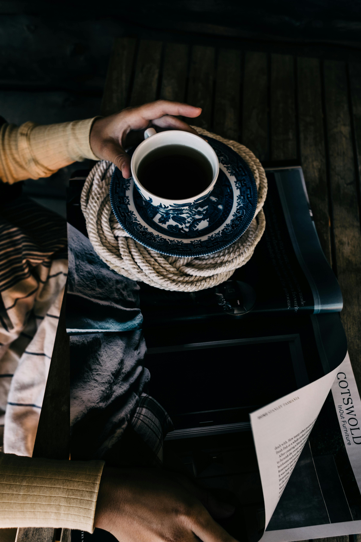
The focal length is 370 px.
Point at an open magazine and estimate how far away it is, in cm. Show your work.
Pixel: (268, 268)
Edge pixels: (145, 320), (315, 233)
Size in the image = sqrt((315 - 145)^2 + (320 - 233)^2) = 191 px
True size: about 20.7 cm
Distance = focal length * true size / size in the image = 370 * 20.7 / 191 = 40.1 cm
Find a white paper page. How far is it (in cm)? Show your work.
Pixel: (286, 436)
Edge pixels: (266, 526), (337, 367)
Size in the image = sqrt((337 - 266)^2 + (526 - 367)^2) = 174 px
True size: about 15.3 cm
Distance = focal length * true size / size in the image = 370 * 15.3 / 174 = 32.5 cm
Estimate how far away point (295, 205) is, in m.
0.443
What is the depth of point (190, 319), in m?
0.389
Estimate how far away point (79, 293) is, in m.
0.389
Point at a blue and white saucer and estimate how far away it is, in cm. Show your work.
Pixel: (194, 220)
Edge pixels: (121, 226), (256, 197)
Size in the image = sqrt((256 - 121)^2 + (226 - 197)^2) = 138 px
True size: about 13.1 cm
Distance = focal length * true size / size in the image = 370 * 13.1 / 138 = 35.1 cm
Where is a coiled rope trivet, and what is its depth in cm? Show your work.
Pixel: (157, 262)
Edge pixels: (89, 232), (257, 240)
Size in the image = sqrt((257 - 89)^2 + (240 - 232)^2) = 168 px
True size: about 16.7 cm
Distance = focal length * true size / size in the image = 370 * 16.7 / 168 = 36.8 cm
